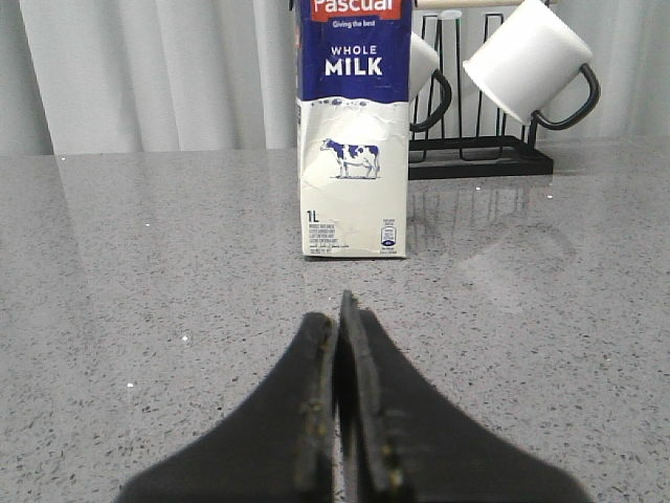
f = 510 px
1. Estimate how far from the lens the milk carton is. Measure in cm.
31.8 cm
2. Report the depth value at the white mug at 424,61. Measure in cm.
48.4 cm
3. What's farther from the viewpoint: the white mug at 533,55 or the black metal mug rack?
The black metal mug rack
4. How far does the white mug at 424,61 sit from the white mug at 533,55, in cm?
9.9 cm
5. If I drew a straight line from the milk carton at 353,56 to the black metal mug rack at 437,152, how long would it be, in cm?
31.6 cm
